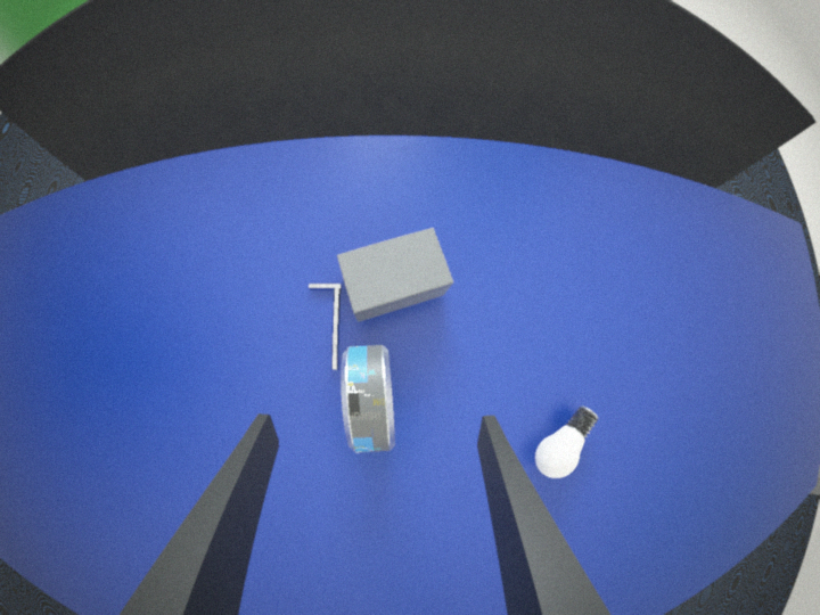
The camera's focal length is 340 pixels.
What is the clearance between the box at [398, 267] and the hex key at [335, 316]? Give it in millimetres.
5 mm.

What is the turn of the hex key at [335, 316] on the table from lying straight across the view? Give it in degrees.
90 deg.

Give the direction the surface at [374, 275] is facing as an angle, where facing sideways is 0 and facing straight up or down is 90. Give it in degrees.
90 deg.

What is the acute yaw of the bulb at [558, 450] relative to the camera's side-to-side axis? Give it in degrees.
47 deg.

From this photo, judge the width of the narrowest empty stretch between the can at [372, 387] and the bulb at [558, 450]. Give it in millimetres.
138 mm.

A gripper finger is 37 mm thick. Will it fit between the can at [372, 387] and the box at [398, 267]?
No.

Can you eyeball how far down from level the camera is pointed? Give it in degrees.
79 deg.

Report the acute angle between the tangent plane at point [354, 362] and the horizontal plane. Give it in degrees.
44 deg.

